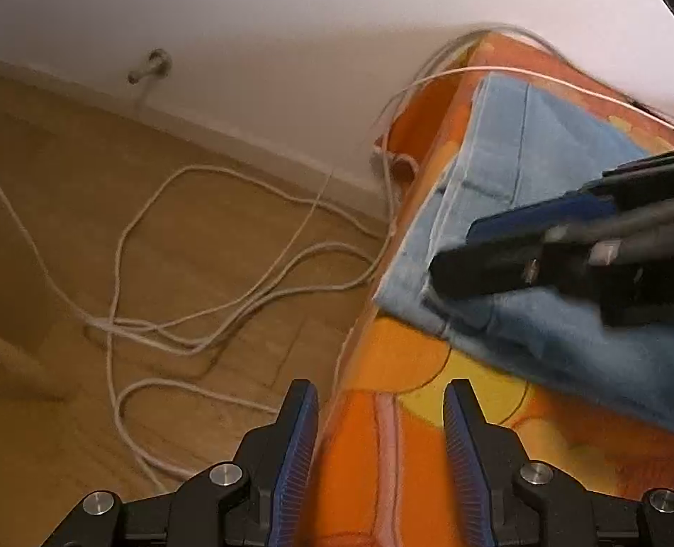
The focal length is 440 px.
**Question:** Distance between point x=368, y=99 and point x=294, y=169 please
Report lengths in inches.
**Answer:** From point x=368, y=99 to point x=294, y=169 it is 7.0 in.

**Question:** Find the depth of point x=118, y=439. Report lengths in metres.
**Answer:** Relative to the camera, point x=118, y=439 sits at a depth of 0.411 m.

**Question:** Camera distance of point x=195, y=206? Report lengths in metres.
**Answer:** Point x=195, y=206 lies at roughly 0.626 m from the camera.

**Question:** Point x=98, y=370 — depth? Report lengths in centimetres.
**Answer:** In this image, the depth of point x=98, y=370 is roughly 45.1 cm.

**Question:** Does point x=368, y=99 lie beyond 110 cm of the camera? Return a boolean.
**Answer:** False

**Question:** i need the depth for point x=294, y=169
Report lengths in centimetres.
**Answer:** The estimated depth of point x=294, y=169 from the camera is 67.8 cm.

